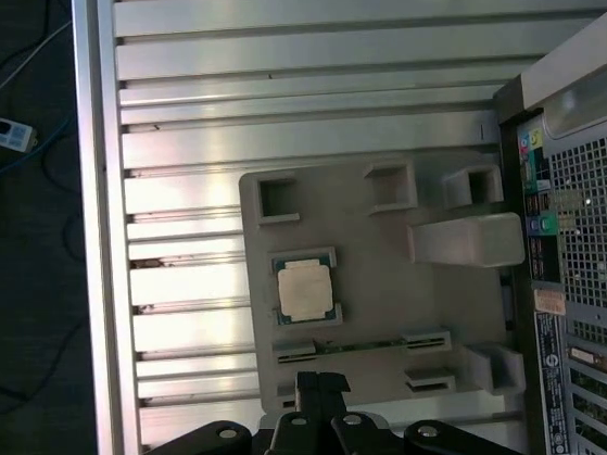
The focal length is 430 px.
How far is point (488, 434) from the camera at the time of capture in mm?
380

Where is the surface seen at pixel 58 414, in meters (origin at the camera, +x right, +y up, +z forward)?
(-0.672, -0.512, 1.148)

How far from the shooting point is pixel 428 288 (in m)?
0.375

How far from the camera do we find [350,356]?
1.205 feet

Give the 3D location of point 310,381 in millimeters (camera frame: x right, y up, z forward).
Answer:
(2, -53, 147)

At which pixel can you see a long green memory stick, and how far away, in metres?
(365, 344), 0.367 metres

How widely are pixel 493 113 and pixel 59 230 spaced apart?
1.149m

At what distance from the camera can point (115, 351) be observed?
14.39 inches

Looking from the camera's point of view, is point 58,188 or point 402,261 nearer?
point 402,261

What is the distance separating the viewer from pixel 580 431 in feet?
1.146

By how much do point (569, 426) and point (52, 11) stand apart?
148.6 centimetres

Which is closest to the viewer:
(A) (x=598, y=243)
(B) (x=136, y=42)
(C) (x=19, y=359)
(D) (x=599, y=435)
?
(A) (x=598, y=243)

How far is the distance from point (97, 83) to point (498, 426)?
468mm

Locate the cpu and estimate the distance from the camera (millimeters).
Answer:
[303, 290], 354 millimeters

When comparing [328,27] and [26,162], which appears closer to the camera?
[328,27]

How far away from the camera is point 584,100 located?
11.53 inches

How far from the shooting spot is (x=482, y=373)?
34.4cm

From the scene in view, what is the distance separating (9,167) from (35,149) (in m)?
0.084

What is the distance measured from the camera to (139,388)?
1.198 ft
